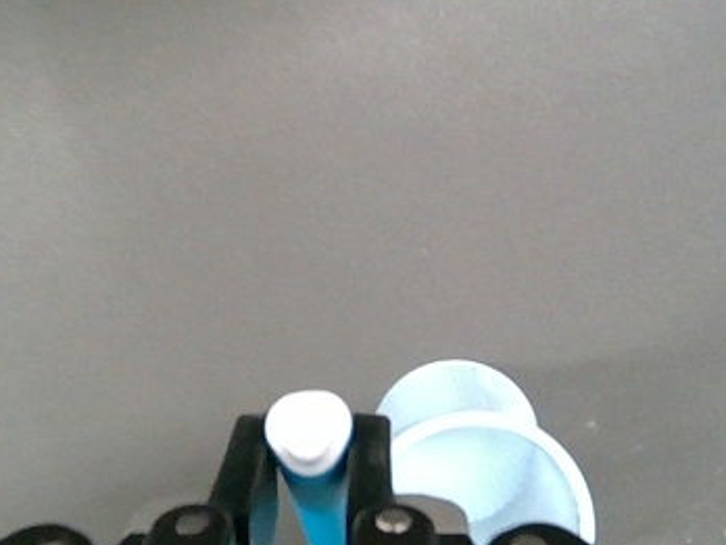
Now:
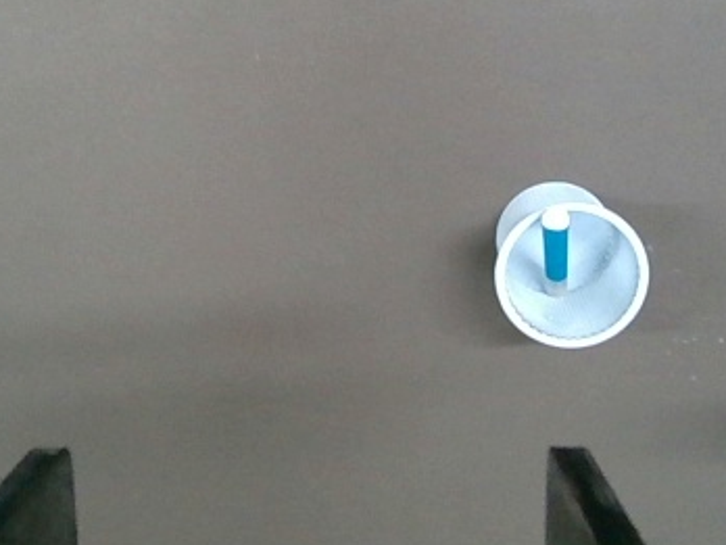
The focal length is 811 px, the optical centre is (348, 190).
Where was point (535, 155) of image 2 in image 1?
[400, 329]
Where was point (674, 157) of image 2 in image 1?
[593, 289]
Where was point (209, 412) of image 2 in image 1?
out of view
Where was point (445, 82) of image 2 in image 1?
[252, 253]
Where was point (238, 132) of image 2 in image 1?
out of view
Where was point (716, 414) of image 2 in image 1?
out of view
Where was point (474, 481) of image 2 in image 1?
out of view
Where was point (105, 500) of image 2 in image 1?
out of view
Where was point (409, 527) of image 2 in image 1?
out of view
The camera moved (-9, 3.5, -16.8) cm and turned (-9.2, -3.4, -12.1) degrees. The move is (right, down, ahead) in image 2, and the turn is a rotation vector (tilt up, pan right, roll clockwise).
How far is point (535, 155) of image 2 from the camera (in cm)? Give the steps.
Same point in image 1: (400, 329)
Lens distortion: small
Corrected for the turn = (400, 329) rotated by (9.2, 3.4, 12.1) degrees = (431, 211)
Disparity in x = 431 - 535 = -104 px
Pixels from centre = 431 - 348 = 83 px
Depth = (focal length * move right - pixels from centre * move ahead) / disparity = (811 * (-9) - 83 * (-16.8)) / (-104) = (-7299 - (-1394.4)) / (-104) = -5904.6 / (-104) = 56.8 cm
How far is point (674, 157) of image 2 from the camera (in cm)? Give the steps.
Same point in image 1: (593, 289)
Lens distortion: small
Corrected for the turn = (593, 289) rotated by (9.2, 3.4, 12.1) degrees = (630, 214)
Disparity in y = 214 - 157 = 57 px
Pixels from centre = 214 - 190 = 24 px
Depth = (focal length * move down - pixels from centre * move ahead) / disparity = (811 * 3.5 - 24 * (-16.8)) / 57 = (2838.5 - (-403.2)) / 57 = 3241.7 / 57 = 56.9 cm
